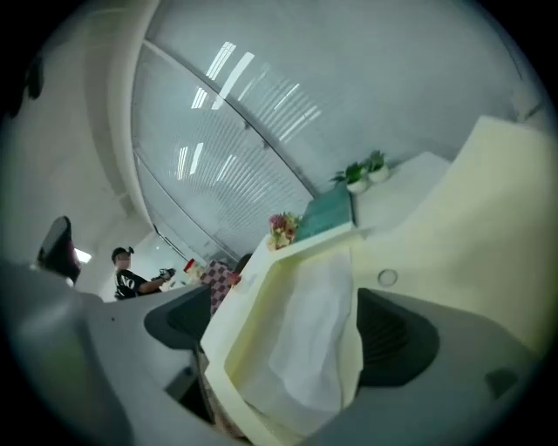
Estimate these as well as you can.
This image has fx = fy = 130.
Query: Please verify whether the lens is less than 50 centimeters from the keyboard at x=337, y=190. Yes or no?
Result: I'd need a view that shows the keyboard, and this one doesn't.
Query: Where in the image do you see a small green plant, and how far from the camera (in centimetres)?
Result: x=357, y=172, 31.4 centimeters
